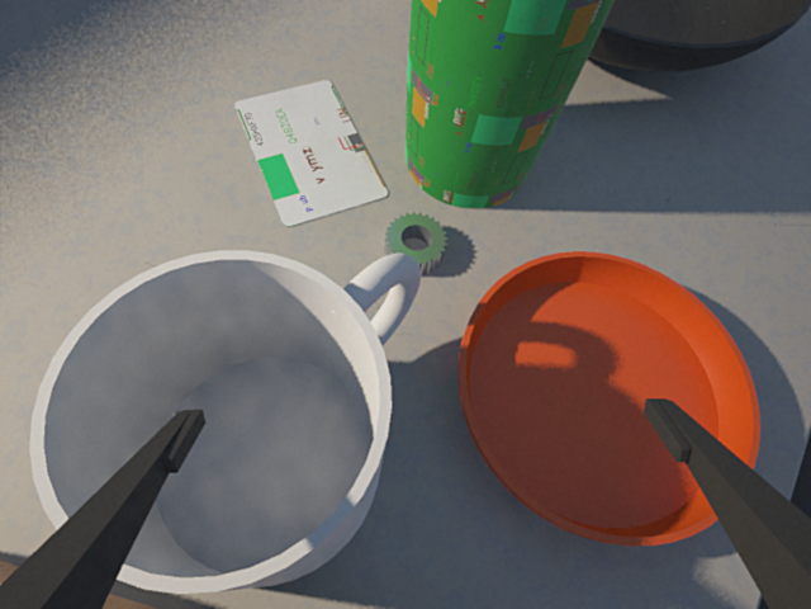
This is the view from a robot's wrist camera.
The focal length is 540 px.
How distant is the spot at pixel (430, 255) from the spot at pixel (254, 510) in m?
0.13m
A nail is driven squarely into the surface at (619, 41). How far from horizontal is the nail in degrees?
15°
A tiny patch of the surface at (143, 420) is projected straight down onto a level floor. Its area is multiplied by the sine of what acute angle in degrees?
0°
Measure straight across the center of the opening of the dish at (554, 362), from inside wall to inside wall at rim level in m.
0.11m
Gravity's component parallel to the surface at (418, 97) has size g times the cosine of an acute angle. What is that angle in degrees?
3°
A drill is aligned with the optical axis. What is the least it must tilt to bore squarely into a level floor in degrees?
27°
